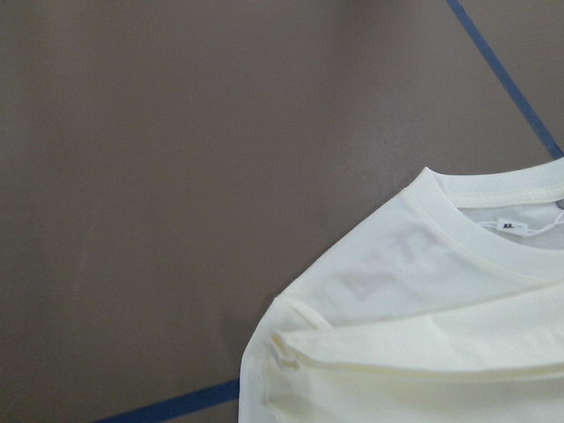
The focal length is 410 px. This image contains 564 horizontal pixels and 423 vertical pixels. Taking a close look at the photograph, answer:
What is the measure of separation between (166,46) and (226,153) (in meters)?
0.105

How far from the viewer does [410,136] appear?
0.967 ft

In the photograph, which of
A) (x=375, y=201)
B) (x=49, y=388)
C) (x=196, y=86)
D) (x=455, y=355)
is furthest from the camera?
(x=196, y=86)

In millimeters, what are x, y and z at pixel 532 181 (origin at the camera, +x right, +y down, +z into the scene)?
(174, -23, 284)

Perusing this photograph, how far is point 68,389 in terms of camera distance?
0.214m

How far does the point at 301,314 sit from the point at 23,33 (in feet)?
0.951

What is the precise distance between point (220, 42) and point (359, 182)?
155 millimetres

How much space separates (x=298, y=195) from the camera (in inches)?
10.62

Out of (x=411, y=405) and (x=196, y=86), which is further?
(x=196, y=86)

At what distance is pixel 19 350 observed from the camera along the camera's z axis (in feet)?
0.717

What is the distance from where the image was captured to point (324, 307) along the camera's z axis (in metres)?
0.239

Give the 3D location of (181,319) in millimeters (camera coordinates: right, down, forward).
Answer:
(-57, 60, 233)

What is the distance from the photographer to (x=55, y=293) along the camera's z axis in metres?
0.232

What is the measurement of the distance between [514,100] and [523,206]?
0.095m

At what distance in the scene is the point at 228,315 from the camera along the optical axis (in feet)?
0.772

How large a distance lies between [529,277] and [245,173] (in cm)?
19.1

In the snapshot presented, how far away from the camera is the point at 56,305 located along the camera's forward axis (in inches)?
9.04

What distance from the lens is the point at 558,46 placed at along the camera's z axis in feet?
1.138

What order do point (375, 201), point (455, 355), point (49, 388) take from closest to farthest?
point (49, 388) → point (455, 355) → point (375, 201)

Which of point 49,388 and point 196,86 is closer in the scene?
point 49,388

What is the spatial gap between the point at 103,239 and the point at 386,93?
223mm

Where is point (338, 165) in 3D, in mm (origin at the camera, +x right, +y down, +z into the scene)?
(39, -33, 281)

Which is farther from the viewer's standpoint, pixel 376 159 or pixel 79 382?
pixel 376 159
